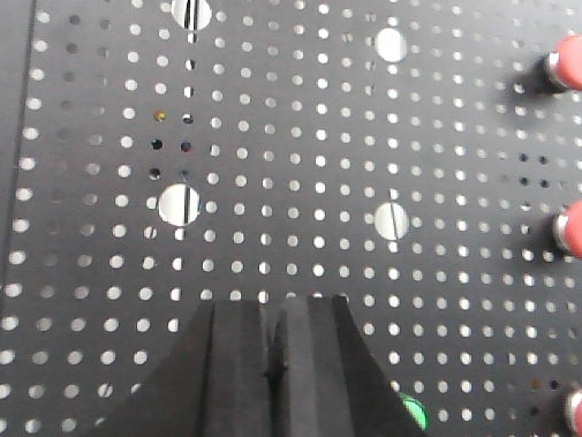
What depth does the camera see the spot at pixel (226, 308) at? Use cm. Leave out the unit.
10.6

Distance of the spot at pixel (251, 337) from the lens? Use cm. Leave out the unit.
9.8

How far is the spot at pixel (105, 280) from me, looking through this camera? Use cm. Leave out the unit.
28.6

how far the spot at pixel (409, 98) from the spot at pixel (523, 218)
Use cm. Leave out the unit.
10.6

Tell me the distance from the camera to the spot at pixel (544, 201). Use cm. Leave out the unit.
37.7

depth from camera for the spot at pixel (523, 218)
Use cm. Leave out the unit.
37.0

